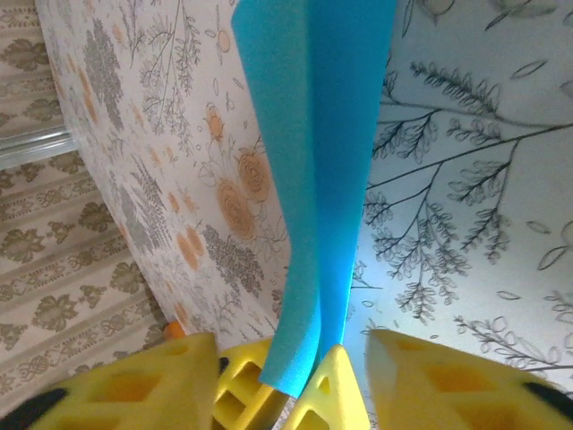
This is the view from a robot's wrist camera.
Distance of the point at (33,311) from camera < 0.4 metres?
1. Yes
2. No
2
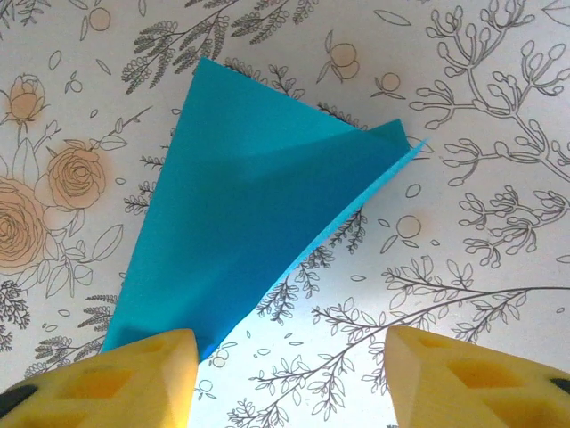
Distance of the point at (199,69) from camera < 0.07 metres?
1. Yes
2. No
2
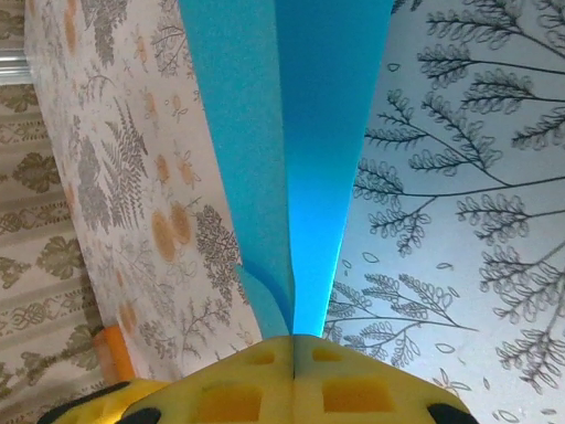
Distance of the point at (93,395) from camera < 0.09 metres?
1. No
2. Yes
1
